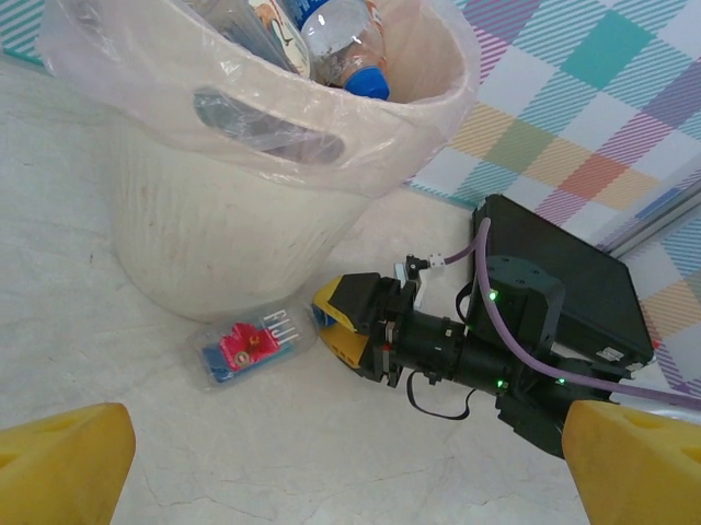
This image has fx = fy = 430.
Q: What's the fingertip-to-target distance if the target is the bottle at (342,30)? Answer in a sentence.
A: The gap from the gripper tips to the bottle at (342,30) is around 302 mm.
Q: What's the fingertip-to-target distance if the target is the blue cap at (368,82)? Answer in a sentence.
A: The gap from the gripper tips to the blue cap at (368,82) is around 277 mm.
Q: What's the fingertip-to-target distance if the target is the bin at (225,224)? Answer in a sentence.
A: The gap from the gripper tips to the bin at (225,224) is around 240 mm.
